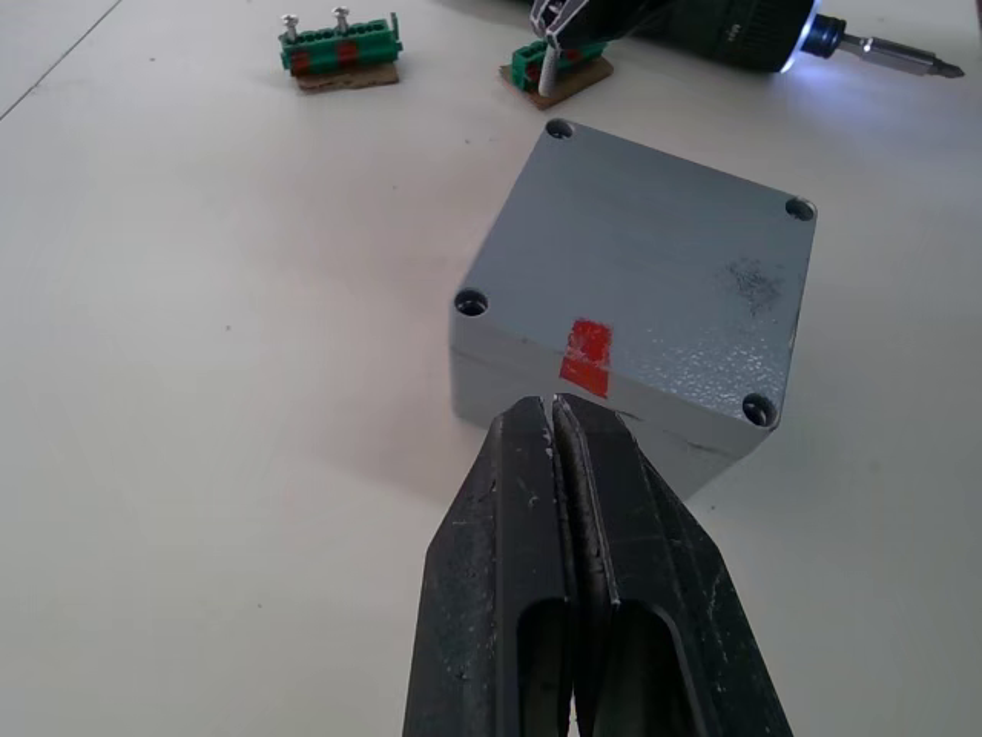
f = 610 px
The real-world width of the shallow square grey plastic lid is close to 72 millimeters.
